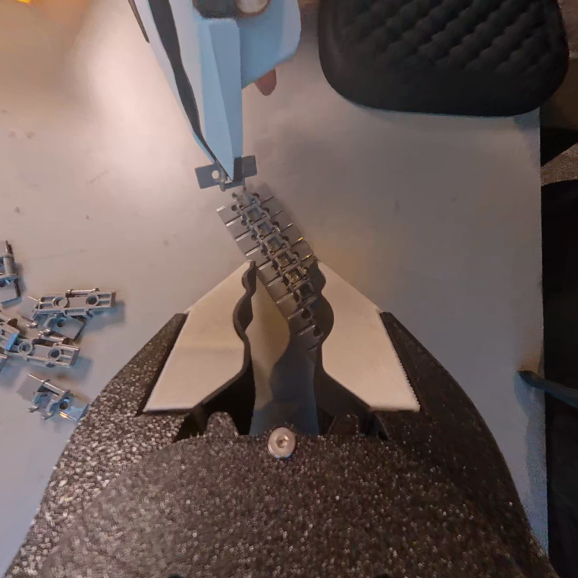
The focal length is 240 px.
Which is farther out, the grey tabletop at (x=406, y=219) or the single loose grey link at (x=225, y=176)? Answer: grey tabletop
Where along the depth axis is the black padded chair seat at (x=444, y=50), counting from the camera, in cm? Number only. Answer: 16.9
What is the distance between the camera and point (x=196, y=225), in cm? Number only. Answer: 16.1
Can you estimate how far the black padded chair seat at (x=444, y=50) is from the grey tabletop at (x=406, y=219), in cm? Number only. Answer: 12.1
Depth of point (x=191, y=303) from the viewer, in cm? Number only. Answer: 15.2
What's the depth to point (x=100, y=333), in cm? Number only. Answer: 14.6
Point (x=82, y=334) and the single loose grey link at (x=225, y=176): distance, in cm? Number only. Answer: 12.7
